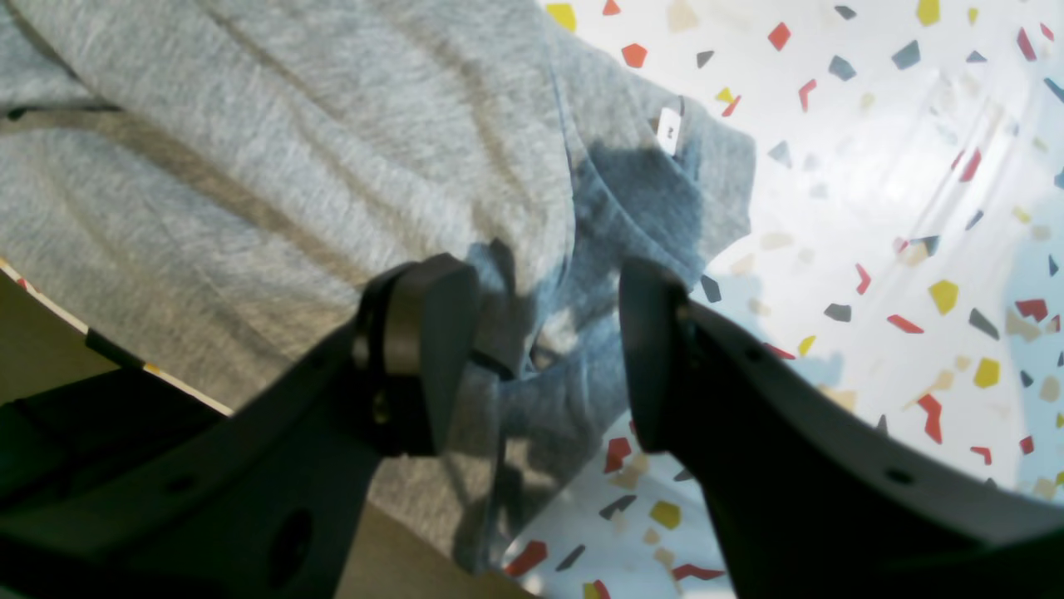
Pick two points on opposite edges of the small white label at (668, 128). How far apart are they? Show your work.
Physical size ≈ 1.7 cm
Edge pixels: (664, 151), (672, 108)
Size in pixels = sqrt((672 - 664)^2 + (151 - 108)^2) = 44 px
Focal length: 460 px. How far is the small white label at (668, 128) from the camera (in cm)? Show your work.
Distance = focal length * physical size / size in pixels = 460 * 1.7 / 44 = 17.8 cm
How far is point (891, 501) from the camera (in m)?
0.047
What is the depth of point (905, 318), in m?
0.193
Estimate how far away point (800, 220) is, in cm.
18.6
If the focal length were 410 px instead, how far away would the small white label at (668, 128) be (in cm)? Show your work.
Distance = focal length * physical size / size in pixels = 410 * 1.7 / 44 = 15.8 cm
